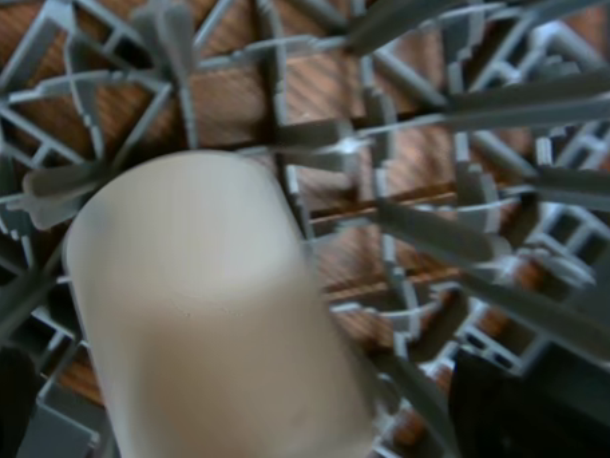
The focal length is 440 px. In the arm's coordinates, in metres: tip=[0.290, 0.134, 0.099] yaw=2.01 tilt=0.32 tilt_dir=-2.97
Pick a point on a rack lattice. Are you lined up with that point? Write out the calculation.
Rack lattice: at (458, 110)
Spot straight below the gripper: (240, 372)
Offset right in the image ≈ 0.091 m
Offset up in the image ≈ 0.066 m
Image right, in the arm's axes = (cos(yaw), sin(yaw)) = (cos(2.01), sin(2.01)) = (-0.425, 0.905)
Image up, in the arm's axes = (-sin(yaw), cos(yaw)) = (-0.905, -0.425)
Move = offset right × image right + offset up × image up = 0.091 × (-0.425, 0.905) + 0.066 × (-0.905, -0.425) = (-0.098, 0.054) m
New position = tip + move = (0.290, 0.134) + (-0.098, 0.054) = (0.192, 0.188) m
Distance to move = √((-0.098)² + 0.054²) = 0.112 m
Lined up (within 0.02 m)? 0.112 ≥ 0.02, so no
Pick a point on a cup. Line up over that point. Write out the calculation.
Cup: at (205, 310)
Spot straight below the gripper: (240, 372)
Offset right in the image ≈ -0.008 m
Offset up in the image ≈ 0.011 m
Image right, in the arm's axes = (cos(yaw), sin(yaw)) = (cos(2.01), sin(2.01)) = (-0.425, 0.905)
Image up, in the arm's axes = (-sin(yaw), cos(yaw)) = (-0.905, -0.425)
Move = offset right × image right + offset up × image up = -0.008 × (-0.425, 0.905) + 0.011 × (-0.905, -0.425) = (-0.007, -0.012) m
New position = tip + move = (0.290, 0.134) + (-0.007, -0.012) = (0.283, 0.122) m
Distance to move = √((-0.007)² + (-0.012)²) = 0.014 m
Lined up already (within 0.02 m)? 0.014 < 0.02, so yes
